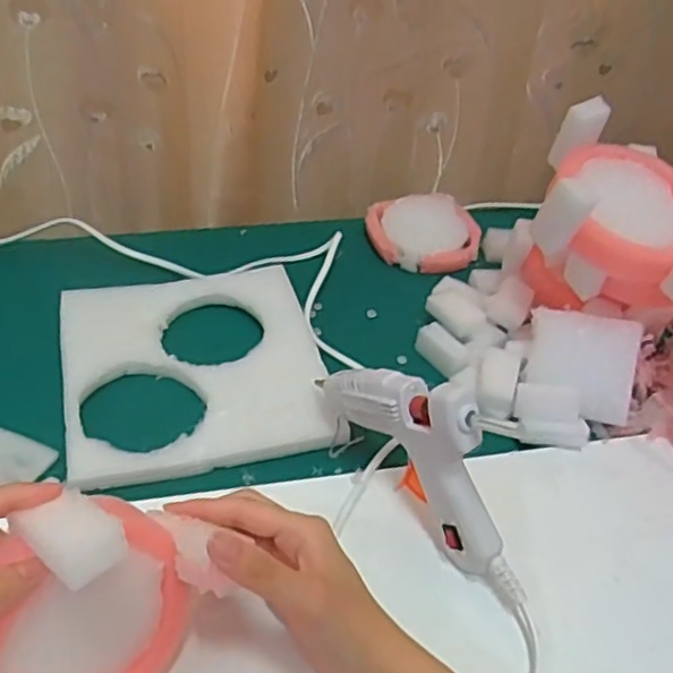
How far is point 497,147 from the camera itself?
0.82 metres

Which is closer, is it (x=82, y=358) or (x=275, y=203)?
(x=82, y=358)

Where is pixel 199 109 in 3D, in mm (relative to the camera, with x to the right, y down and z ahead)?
(-125, -207, 658)

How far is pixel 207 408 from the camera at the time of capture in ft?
1.59

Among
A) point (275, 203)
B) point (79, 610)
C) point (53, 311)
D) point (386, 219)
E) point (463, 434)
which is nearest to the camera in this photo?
point (79, 610)

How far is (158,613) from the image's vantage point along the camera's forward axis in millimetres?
341

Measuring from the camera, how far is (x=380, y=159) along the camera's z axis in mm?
806

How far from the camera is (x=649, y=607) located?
411mm

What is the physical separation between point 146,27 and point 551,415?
1.548 ft

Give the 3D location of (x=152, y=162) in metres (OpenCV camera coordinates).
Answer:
(-0.182, -0.172, 0.712)

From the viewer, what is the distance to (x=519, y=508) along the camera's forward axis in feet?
1.48

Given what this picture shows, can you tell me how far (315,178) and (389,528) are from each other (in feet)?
1.54

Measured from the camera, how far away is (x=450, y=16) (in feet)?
2.34

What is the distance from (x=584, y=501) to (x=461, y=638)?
0.417ft

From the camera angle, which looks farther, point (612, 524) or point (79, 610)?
point (612, 524)

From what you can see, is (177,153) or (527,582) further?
(177,153)

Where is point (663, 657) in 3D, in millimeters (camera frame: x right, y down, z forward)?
(178, 174, 392)

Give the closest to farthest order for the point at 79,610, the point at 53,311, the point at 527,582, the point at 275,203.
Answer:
1. the point at 79,610
2. the point at 527,582
3. the point at 53,311
4. the point at 275,203

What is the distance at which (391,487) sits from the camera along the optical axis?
17.67 inches

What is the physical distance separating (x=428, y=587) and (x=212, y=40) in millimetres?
474

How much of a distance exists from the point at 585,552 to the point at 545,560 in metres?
0.03

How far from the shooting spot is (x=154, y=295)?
55.8cm

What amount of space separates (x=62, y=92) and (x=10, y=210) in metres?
0.13
